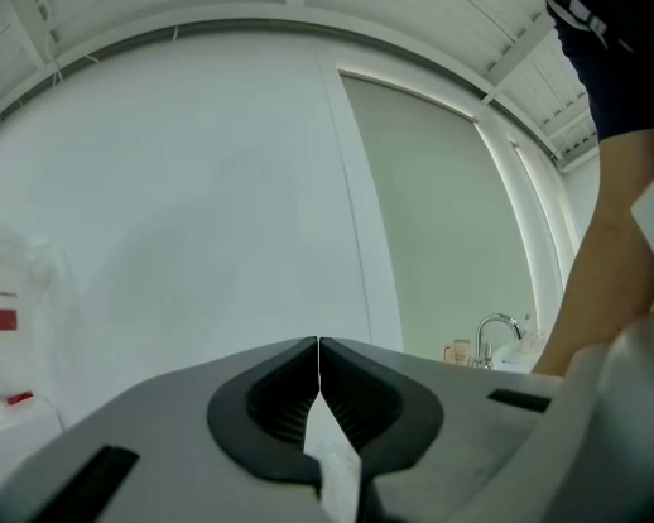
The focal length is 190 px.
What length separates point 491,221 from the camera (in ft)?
3.54

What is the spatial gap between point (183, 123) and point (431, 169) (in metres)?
1.25

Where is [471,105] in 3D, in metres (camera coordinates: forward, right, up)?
(1.304, 1.502, 1.548)

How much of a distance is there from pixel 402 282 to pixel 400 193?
1.406 feet

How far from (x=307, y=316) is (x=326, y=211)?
0.921ft

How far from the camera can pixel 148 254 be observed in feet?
1.18

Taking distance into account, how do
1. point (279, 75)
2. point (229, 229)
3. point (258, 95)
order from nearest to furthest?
point (229, 229), point (258, 95), point (279, 75)

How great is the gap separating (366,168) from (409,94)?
1.31 metres

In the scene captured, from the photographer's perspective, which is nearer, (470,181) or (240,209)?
(240,209)

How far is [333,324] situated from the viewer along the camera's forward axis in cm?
44.8

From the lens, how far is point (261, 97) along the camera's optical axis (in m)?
0.57

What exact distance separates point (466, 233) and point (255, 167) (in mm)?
1105

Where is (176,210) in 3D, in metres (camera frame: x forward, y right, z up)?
(0.401, -0.390, 0.126)

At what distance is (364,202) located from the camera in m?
0.56

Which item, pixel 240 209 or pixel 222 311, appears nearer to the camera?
pixel 222 311

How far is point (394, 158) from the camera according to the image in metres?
0.91

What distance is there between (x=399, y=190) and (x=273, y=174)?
2.071 ft

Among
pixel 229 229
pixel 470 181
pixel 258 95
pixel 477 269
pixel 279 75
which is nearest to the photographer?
pixel 229 229

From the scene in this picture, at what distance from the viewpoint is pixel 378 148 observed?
89.5 centimetres

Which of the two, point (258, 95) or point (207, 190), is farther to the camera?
point (258, 95)

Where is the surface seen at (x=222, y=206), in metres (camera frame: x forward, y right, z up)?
(0.438, -0.268, 0.139)

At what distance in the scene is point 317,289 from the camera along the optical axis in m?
0.46

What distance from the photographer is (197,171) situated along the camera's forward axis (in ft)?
1.44
